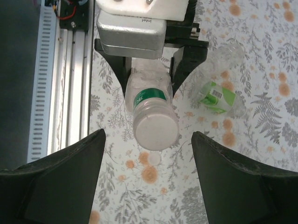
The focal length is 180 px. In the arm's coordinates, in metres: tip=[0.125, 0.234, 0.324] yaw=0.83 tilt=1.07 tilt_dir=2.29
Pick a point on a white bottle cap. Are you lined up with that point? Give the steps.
White bottle cap: pixel (153, 158)
Going straight down, the gripper lands at: (146, 135)
Gap right in the image ≈ 0.072 m
Gap up in the image ≈ -0.040 m
Image right, in the arm's axes = (cos(yaw), sin(yaw)) = (cos(0.83), sin(0.83)) = (0.675, 0.738)
Image up, in the arm's axes = (-sin(yaw), cos(yaw)) = (-0.738, 0.675)
Move = gap right * image right + gap up * image up = 0.072 * (0.675, 0.738) + (-0.040) * (-0.738, 0.675) = (0.078, 0.026) m
Target = tip + move = (0.125, 0.234) + (0.078, 0.026) = (0.203, 0.260) m
Length of the move = sqrt(0.078^2 + 0.026^2) = 0.082 m
Lined up (within 0.02 m)? 0.082 >= 0.02, so no
